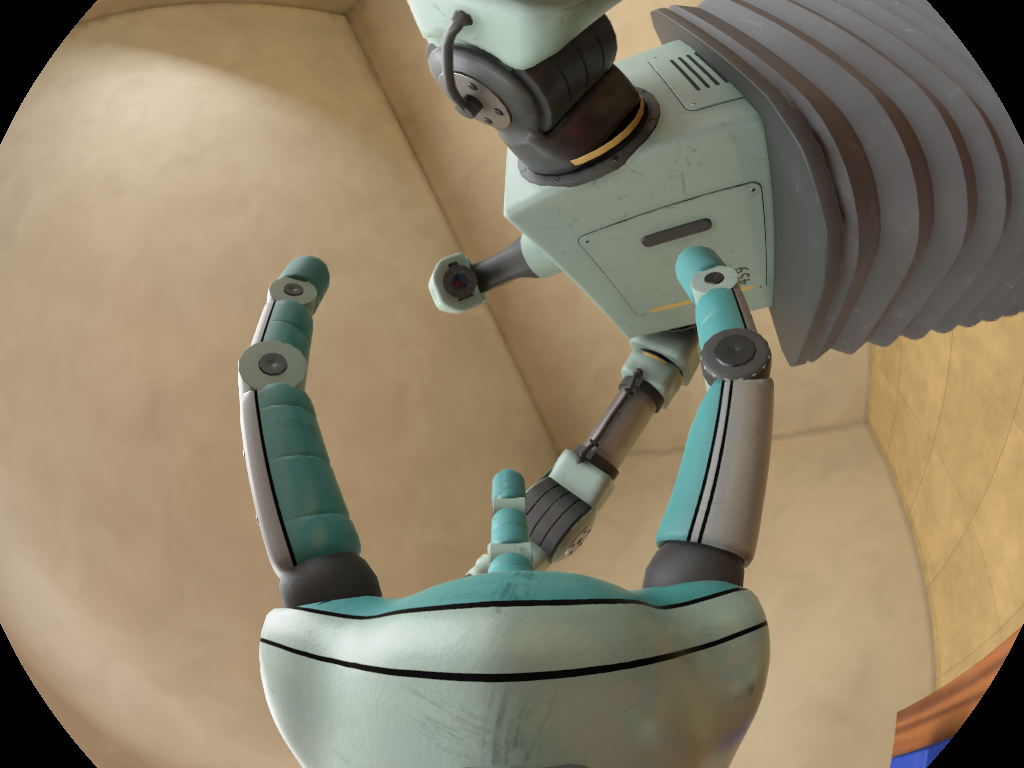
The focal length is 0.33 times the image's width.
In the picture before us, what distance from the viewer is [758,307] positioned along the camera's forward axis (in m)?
0.328

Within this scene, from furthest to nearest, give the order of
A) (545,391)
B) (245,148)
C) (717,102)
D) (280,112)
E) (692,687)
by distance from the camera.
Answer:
1. (545,391)
2. (280,112)
3. (245,148)
4. (717,102)
5. (692,687)

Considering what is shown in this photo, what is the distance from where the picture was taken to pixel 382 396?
2008 mm

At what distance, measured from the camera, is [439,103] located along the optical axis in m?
2.122

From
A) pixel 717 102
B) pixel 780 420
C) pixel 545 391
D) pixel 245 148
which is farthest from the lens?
pixel 545 391

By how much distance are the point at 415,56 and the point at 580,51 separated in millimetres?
3340

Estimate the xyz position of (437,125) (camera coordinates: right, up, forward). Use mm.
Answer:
(-627, 2175, 2245)

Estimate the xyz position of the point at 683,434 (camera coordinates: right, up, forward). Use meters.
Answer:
(1.501, -0.442, 2.704)

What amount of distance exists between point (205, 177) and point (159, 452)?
1494 mm

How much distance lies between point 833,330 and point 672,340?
0.241 m

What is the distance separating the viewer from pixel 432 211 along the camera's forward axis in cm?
259.5

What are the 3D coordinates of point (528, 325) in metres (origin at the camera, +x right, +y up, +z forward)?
(0.142, 0.503, 2.900)

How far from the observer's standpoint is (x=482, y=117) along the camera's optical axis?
0.590 feet

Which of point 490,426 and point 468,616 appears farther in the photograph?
point 490,426

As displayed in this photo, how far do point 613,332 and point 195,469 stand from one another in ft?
9.278

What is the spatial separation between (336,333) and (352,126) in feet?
5.836

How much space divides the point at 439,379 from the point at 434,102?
235.8 centimetres

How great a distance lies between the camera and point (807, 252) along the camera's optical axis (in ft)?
0.480

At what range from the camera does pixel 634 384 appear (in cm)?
43.5

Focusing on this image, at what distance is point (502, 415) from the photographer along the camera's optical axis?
2.917 m

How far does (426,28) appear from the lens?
0.339ft

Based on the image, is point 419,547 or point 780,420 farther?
point 780,420

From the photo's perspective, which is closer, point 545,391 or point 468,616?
point 468,616
